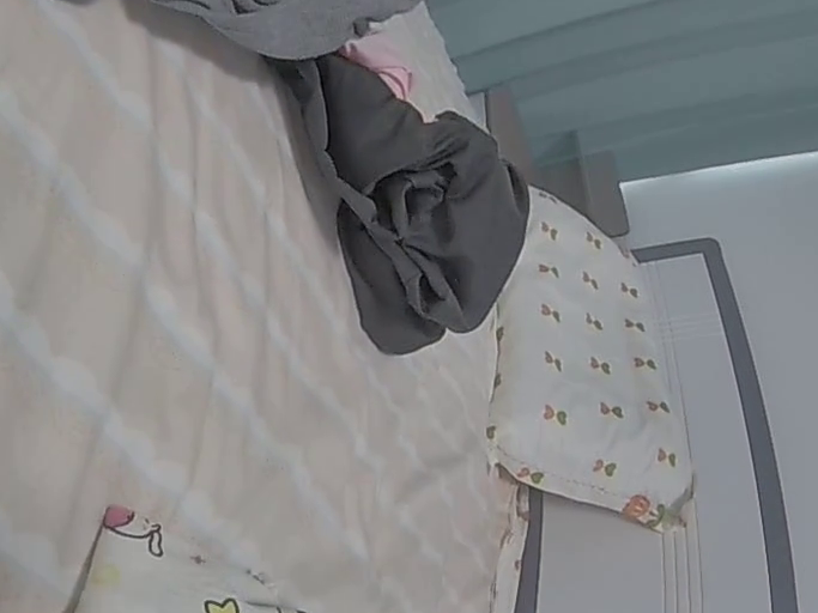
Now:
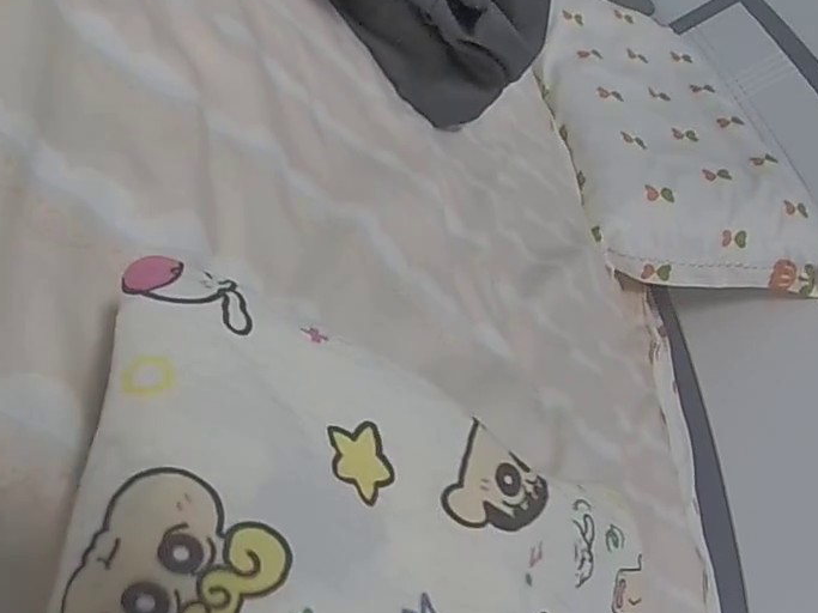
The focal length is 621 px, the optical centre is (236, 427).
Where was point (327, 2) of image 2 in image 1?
[334, 237]
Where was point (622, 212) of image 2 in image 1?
[518, 420]
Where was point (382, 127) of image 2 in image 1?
[335, 364]
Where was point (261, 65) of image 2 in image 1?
[263, 322]
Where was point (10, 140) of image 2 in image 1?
[95, 408]
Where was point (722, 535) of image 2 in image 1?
out of view
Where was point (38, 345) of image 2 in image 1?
[84, 551]
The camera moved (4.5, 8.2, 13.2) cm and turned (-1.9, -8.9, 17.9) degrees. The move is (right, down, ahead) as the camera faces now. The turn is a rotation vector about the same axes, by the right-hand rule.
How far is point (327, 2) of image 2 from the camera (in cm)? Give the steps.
Same point in image 1: (334, 237)
Lens distortion: too large to triangulate
Depth by eye ~ 38.7 cm
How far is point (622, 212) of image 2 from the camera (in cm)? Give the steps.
Same point in image 1: (518, 420)
Lens distortion: too large to triangulate
Depth by eye ~ 67.2 cm
